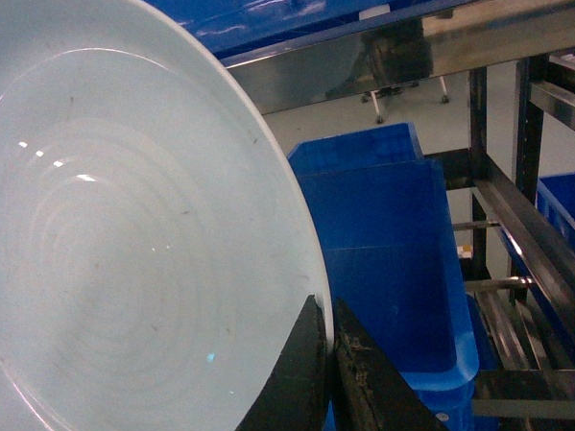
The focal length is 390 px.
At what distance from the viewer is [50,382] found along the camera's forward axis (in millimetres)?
148

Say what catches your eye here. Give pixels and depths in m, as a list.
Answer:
- blue tray (388, 300): 0.612 m

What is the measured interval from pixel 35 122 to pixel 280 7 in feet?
0.679

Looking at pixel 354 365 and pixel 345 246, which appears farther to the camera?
pixel 345 246

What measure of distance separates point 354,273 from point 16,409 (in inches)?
23.47

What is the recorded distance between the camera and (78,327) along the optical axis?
0.461ft

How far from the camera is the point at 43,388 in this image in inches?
5.88

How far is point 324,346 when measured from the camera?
3.30 inches

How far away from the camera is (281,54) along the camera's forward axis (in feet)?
0.933

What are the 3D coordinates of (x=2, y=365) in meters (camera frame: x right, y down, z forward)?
(-0.112, 0.059, 0.150)

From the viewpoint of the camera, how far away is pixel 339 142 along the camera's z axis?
1.139 metres

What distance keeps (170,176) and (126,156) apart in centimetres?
1.7

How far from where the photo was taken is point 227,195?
0.105 m

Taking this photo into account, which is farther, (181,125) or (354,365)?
(181,125)

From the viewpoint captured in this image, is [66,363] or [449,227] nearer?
[66,363]

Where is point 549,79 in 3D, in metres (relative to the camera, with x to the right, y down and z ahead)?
(0.593, -0.309, 0.870)

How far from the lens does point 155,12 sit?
8.6 cm

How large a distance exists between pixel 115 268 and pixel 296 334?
7.6 cm
